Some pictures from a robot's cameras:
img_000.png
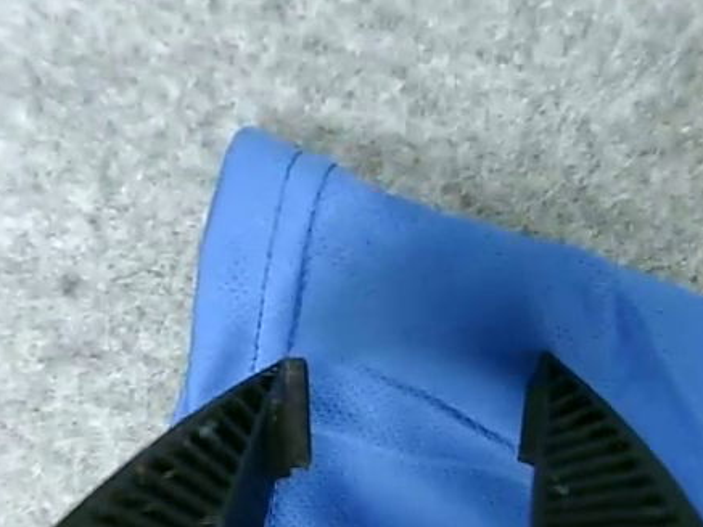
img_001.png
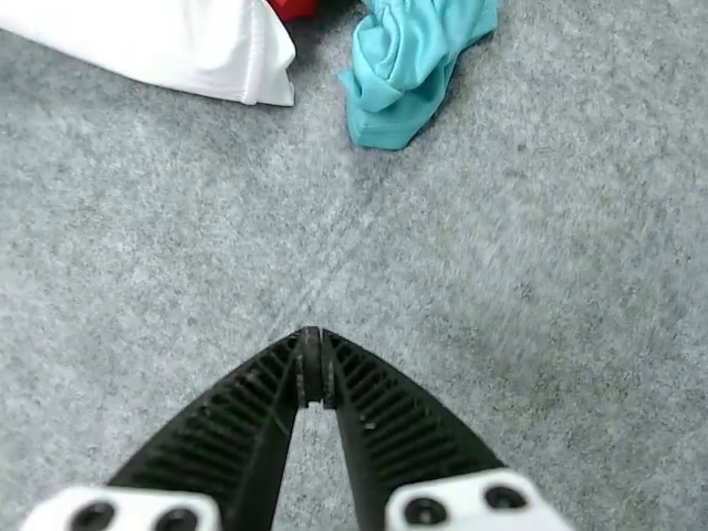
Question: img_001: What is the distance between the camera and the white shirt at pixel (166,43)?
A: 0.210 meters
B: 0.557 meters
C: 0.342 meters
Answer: A

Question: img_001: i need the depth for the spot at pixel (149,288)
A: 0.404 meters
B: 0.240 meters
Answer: B

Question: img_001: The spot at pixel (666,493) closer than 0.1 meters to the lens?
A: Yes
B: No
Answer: B

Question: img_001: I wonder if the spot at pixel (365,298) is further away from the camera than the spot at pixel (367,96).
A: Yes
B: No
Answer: A

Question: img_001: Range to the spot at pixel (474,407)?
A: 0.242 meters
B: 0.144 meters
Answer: A

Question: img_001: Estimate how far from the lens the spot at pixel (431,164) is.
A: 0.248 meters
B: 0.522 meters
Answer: A

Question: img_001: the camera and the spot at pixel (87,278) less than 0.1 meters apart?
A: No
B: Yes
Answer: A

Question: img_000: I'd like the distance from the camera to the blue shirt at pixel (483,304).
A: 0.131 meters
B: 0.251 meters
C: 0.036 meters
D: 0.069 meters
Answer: A

